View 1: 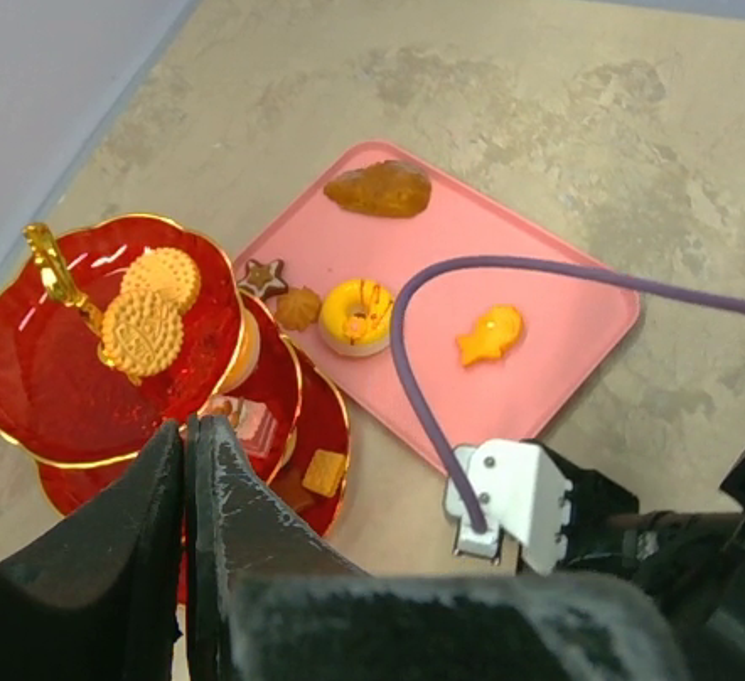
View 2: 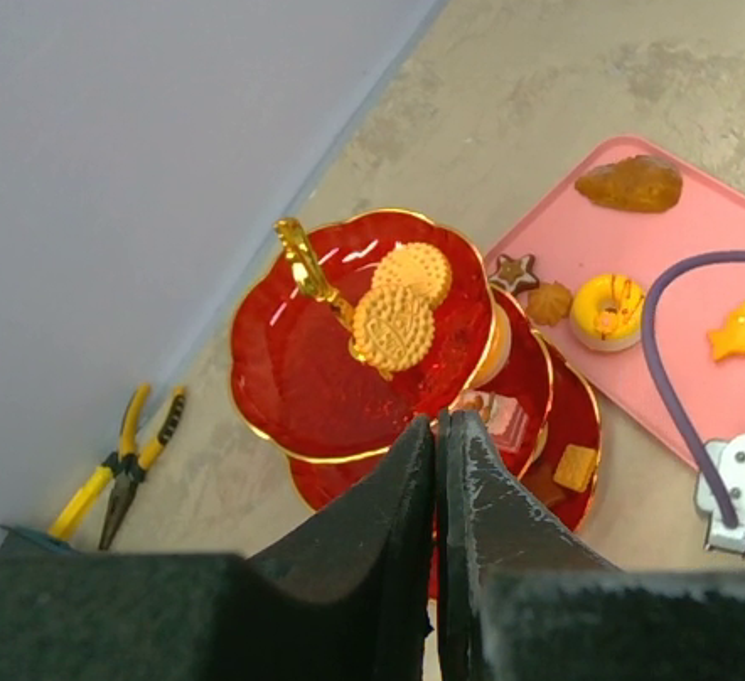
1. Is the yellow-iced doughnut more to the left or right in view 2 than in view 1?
right
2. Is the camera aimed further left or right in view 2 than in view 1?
left
